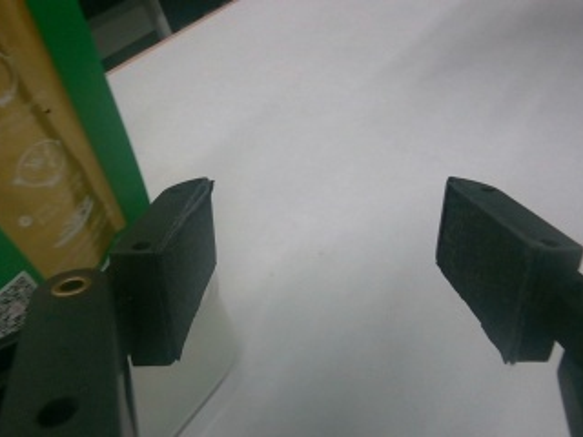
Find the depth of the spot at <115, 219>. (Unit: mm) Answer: 163 mm or so.
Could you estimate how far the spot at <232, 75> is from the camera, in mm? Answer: I'd say 376 mm.
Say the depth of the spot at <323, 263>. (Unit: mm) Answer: 208 mm or so.
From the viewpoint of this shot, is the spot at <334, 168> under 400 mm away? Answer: Yes
